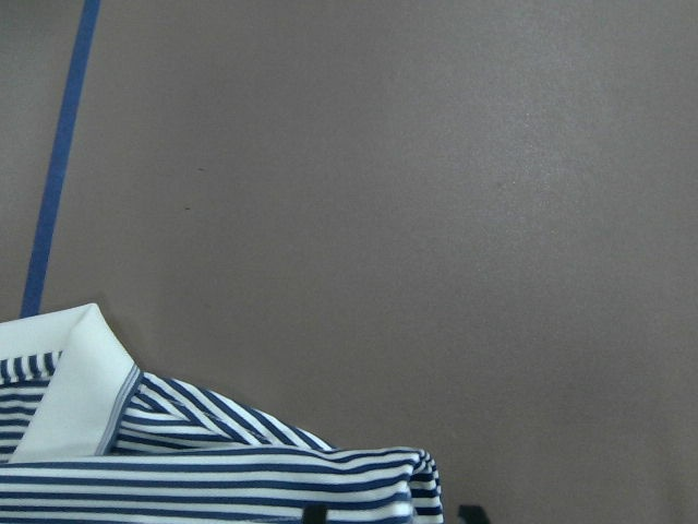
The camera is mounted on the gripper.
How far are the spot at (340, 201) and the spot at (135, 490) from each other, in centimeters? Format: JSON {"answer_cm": 14.9}
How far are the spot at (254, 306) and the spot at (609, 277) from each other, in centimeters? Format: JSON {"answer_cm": 15.9}
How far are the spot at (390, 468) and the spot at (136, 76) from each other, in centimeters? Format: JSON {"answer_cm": 23.4}
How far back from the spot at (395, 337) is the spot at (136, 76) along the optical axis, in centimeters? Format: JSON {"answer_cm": 4.5}
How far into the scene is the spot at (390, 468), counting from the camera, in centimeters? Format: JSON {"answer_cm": 18.4}
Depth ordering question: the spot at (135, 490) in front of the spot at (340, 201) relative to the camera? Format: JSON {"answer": true}
